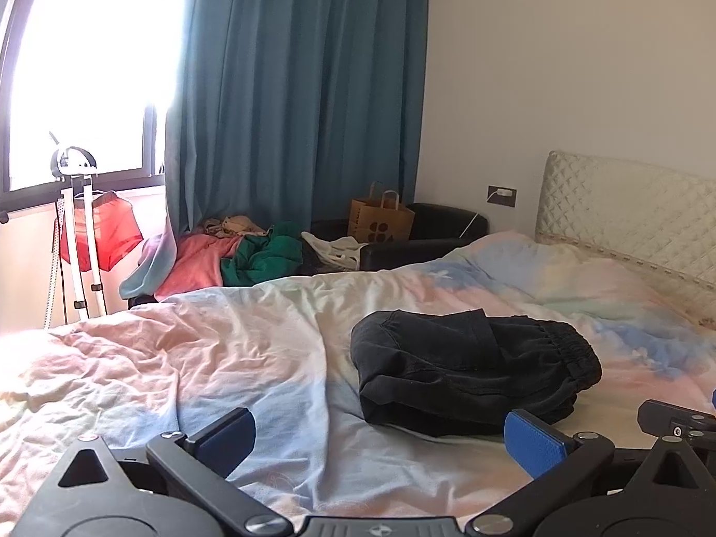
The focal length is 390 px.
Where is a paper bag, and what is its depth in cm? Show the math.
Pixel: (375, 218)
Edges: (349, 211), (413, 218)
Apparent size = √((413 − 349)² + (218 − 211)²) = 64 px
Actual size ≈ 34.3 cm
Distance from the camera = focal length × actual size ÷ apparent size = 390 × 34.3 ÷ 64 = 209.0 cm
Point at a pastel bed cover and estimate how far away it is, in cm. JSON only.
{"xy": [142, 373], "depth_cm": 57.3}
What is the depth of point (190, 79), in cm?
133.2
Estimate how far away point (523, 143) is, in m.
1.64
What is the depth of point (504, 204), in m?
1.81
